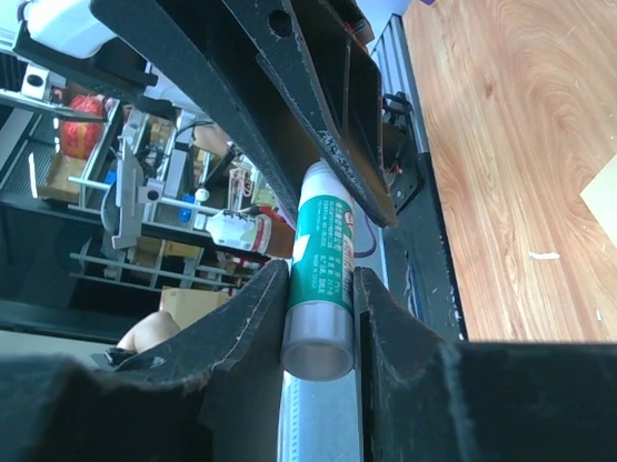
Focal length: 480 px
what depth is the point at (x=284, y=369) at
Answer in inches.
Close to 5.1 inches.

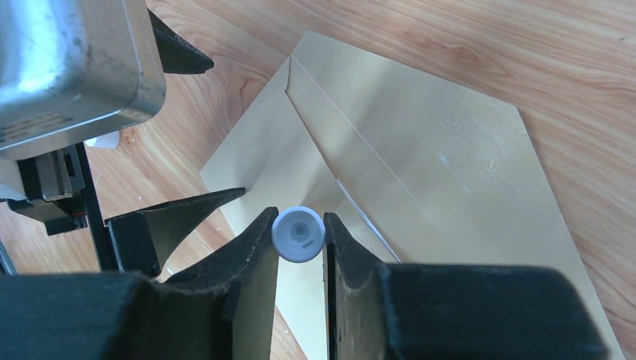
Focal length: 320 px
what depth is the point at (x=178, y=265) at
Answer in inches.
Close to 9.9 inches.

